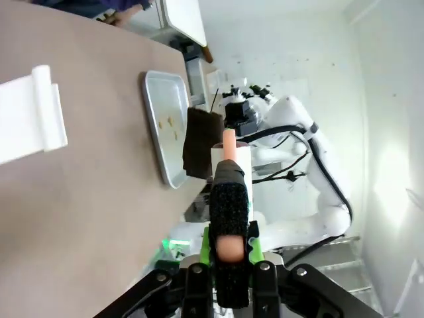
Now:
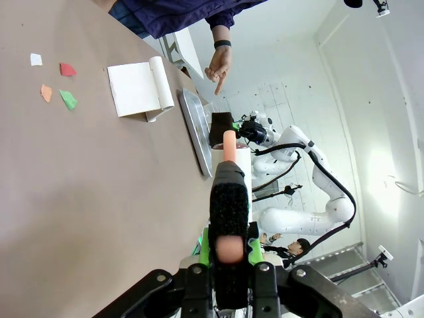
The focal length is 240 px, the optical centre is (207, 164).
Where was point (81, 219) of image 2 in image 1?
out of view
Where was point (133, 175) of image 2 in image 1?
[25, 243]
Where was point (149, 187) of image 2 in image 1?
[56, 248]
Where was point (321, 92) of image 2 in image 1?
[345, 74]
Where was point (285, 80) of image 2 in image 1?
[308, 54]
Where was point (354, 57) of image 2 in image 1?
[386, 46]
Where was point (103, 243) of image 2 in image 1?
out of view
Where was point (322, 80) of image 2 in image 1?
[348, 62]
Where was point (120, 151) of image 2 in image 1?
[2, 214]
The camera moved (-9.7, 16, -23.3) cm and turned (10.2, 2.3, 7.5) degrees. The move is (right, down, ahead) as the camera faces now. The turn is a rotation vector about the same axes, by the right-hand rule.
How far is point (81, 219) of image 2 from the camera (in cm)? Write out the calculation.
Same point in image 1: out of view, so can't triangulate
Depth by eye ≈ 28.6 cm
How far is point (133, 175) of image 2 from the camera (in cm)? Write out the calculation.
Same point in image 1: (25, 243)
Lens distortion: too large to triangulate
Depth by eye ≈ 44.7 cm
